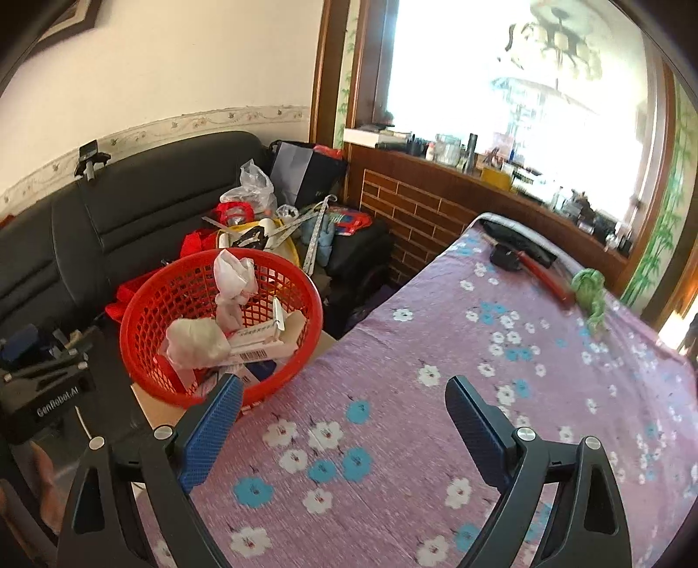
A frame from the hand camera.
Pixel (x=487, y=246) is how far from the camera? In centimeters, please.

Estimated at 48.7 cm.

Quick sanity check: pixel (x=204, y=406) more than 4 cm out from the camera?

Yes.

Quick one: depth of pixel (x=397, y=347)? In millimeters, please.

Its depth is about 263 mm.

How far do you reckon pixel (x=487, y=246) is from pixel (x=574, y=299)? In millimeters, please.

Approximately 218 mm.

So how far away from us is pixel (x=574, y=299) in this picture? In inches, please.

About 14.9 in from the camera.

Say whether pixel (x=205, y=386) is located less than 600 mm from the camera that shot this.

Yes.

